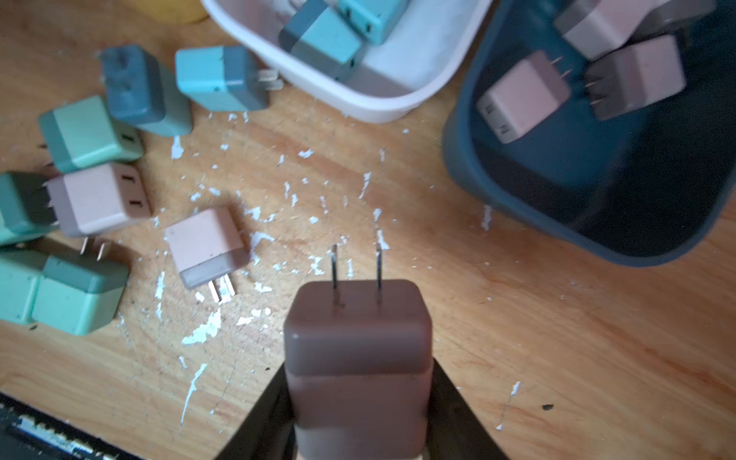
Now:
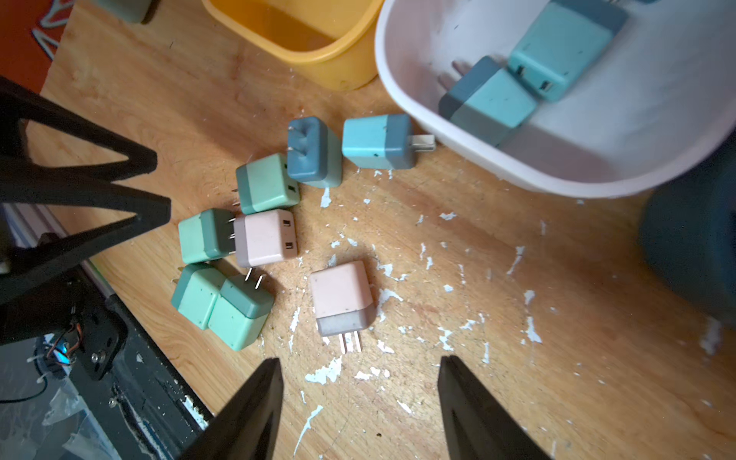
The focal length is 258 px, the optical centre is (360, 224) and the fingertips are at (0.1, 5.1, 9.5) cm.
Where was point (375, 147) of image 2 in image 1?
[214, 80]
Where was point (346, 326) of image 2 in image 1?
[213, 272]
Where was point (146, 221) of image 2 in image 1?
out of view
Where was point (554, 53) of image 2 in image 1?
out of view
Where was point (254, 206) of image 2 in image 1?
[74, 161]
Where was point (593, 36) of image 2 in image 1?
out of view
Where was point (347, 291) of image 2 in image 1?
[209, 236]
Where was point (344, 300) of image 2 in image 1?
[207, 247]
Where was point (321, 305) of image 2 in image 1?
[181, 257]
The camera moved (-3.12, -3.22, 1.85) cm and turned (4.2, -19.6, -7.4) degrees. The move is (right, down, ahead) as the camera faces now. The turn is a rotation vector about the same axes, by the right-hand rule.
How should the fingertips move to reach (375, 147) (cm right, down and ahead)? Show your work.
Match in image 1: (214, 80)
Lens distortion: small
Corrected for the turn = (214, 80) rotated by (-4.2, 19.6, 7.4) degrees = (333, 108)
Shift in x = 333 − 375 = -42 px
Pixels from centre = 333 − 360 = -27 px
Depth = (focal length × move right − pixels from centre × move ahead) ÷ shift = (258 × (-3.12) − (-27) × 1.85) ÷ (-42) = (-804.96 − (-49.95)) ÷ (-42) = -755.01 ÷ (-42) = 18.0 cm
Right of the camera ≈ 1.1 cm
Down from the camera ≈ -5.0 cm
From the fingertips = (right, down, depth) − fingertips = (1.1, -5.0, 18.0) − (0.1, 5.1, 9.5) = (1.0, -10.1, 8.5) cm
If I closed now, would that point be between the fingertips? no
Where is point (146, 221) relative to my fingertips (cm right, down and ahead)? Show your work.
Match in image 1: out of view, so can't triangulate
Depth by eye ≈ 13.0 cm
Right of the camera = (x − centre x) × depth ÷ focal length = (146 − 360) × 13.0 ÷ 258 = -10.8 cm
Down from the camera = (y − centre y) × depth ÷ focal length = (221 − 224) × 13.0 ÷ 258 = -0.2 cm
From the fingertips = (right, down, depth) − fingertips = (-10.8, -0.2, 13.0) − (0.1, 5.1, 9.5) = (-10.9, -5.3, 3.5) cm
If I closed now, would that point be between the fingertips? no
